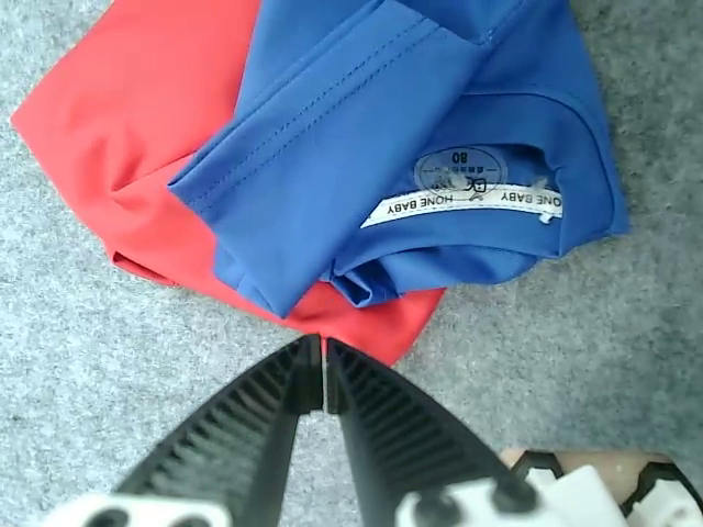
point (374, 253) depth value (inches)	8
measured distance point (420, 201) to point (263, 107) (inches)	3
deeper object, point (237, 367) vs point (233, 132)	point (237, 367)
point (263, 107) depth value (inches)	7
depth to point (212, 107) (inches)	8
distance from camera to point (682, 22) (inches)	8
